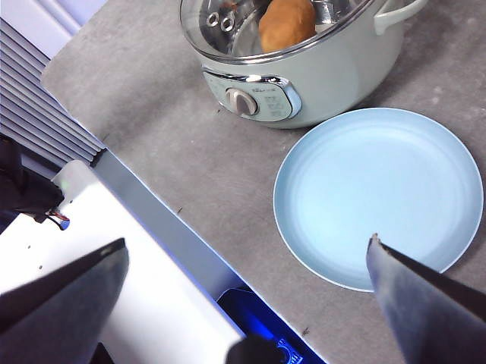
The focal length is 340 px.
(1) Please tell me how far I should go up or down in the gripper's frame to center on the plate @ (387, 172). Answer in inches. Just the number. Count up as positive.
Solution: -2.1
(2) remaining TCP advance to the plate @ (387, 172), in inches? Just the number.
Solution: 9.2
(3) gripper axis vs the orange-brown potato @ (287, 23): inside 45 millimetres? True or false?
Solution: False
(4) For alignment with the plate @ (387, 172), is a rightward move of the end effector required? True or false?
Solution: True
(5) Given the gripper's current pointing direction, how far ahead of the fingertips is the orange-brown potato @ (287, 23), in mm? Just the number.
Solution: 308
